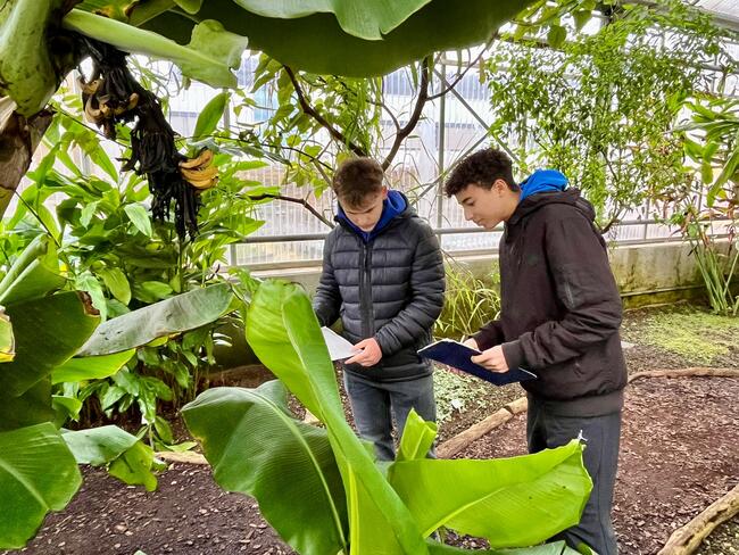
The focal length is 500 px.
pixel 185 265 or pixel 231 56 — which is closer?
pixel 231 56

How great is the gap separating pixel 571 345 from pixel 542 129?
1.98m

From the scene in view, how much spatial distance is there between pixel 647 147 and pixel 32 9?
3.65m

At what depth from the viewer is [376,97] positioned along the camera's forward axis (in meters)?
1.93

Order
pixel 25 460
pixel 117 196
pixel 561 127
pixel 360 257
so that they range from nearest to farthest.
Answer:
pixel 25 460 → pixel 360 257 → pixel 117 196 → pixel 561 127

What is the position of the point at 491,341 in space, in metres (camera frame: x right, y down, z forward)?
(0.34, 0.18, 1.39)

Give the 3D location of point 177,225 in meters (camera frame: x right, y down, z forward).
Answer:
(-0.17, -0.05, 0.45)

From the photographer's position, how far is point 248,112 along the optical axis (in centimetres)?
283

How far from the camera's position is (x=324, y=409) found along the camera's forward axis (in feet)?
1.34

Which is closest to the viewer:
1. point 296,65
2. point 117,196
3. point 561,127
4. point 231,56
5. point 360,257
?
point 231,56

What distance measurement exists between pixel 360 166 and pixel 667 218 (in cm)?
408

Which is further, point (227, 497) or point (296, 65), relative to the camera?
point (227, 497)

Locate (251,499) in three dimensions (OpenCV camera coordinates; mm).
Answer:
(-384, 726, 1635)

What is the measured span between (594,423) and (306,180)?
5.90ft

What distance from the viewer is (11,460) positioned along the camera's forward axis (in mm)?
494

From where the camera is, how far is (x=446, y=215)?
144 inches

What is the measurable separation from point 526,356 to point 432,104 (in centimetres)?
271

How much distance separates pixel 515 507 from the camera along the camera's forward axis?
591 mm

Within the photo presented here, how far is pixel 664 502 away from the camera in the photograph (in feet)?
5.71

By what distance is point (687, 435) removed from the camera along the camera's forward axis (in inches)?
88.7

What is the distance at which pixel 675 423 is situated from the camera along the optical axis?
236cm

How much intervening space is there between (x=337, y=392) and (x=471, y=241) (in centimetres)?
355
